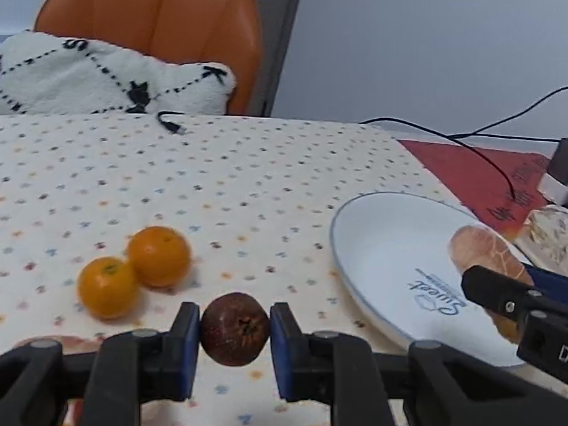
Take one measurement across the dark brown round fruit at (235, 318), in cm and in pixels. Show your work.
Real size ≈ 2.4 cm
Endpoints: (235, 292), (235, 365)
Size in the image = 365 − 292 = 73 px
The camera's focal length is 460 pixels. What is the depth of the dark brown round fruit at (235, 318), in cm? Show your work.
Distance = focal length × real size ÷ size in the image = 460 × 2.4 ÷ 73 = 15.1 cm
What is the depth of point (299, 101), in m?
1.834
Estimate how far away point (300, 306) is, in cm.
33.0
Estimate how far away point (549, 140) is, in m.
0.787
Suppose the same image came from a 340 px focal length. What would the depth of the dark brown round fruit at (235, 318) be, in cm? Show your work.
Distance = focal length × real size ÷ size in the image = 340 × 2.4 ÷ 73 = 11.2 cm
